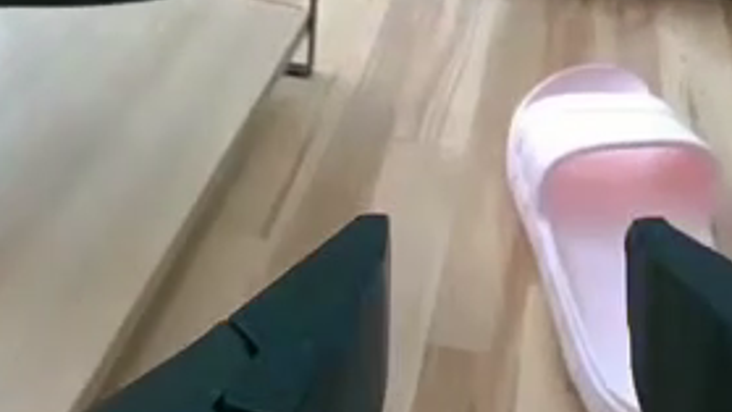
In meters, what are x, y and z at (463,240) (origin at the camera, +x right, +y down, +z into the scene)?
(0.052, 0.017, 0.448)

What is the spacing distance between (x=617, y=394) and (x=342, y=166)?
0.648ft

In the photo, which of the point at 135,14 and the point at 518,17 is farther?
the point at 518,17

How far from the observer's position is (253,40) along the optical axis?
48.1 cm

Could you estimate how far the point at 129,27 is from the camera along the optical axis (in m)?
0.480

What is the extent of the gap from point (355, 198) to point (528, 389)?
0.141 metres

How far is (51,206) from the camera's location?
1.254 feet

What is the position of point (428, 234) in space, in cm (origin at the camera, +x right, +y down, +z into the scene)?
(3.4, 1.4, 44.9)

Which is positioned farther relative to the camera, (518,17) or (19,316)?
(518,17)

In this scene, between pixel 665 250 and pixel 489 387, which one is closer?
pixel 665 250

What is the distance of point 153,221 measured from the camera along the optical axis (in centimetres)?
38.0

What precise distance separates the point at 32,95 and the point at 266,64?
0.385 ft

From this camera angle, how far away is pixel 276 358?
0.234ft

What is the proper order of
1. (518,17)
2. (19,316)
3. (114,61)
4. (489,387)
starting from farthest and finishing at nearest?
1. (518,17)
2. (114,61)
3. (489,387)
4. (19,316)

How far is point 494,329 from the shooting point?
1.339 ft

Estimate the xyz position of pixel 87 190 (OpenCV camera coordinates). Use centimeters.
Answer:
(-12.2, -0.8, 39.0)

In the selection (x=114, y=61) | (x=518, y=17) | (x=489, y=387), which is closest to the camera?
(x=489, y=387)

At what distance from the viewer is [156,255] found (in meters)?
0.367

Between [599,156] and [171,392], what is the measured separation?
411 millimetres

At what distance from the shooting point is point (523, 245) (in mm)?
448

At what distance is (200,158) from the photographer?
16.11 inches

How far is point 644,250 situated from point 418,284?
330 mm

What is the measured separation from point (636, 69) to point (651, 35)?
2.08 inches
